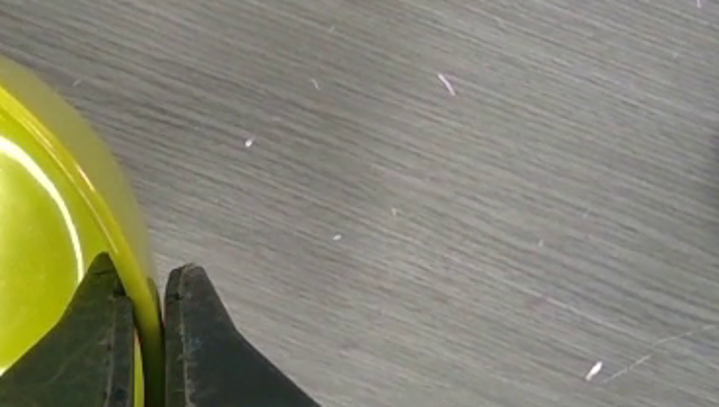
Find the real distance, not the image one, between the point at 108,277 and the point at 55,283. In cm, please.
4.2 cm
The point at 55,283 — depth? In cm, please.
16.0 cm
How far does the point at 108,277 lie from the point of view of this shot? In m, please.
0.124 m
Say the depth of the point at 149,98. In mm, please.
312 mm
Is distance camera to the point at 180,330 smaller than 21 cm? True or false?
True
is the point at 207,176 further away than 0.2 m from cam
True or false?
True
